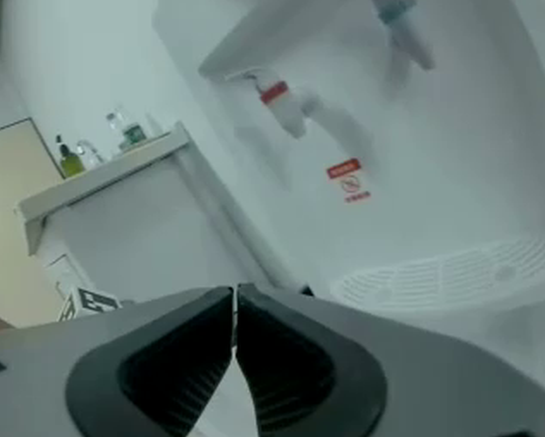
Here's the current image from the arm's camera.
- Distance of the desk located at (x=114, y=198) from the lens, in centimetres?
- roughly 56.7 cm
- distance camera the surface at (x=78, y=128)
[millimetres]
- roughly 1054 mm
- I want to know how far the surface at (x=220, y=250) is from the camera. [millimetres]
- roughly 813 mm
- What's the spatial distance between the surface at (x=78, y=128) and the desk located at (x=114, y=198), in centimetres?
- roughly 87.6 cm
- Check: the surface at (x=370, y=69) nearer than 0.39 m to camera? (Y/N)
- Y
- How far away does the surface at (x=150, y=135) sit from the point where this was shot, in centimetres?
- roughly 81.1 cm
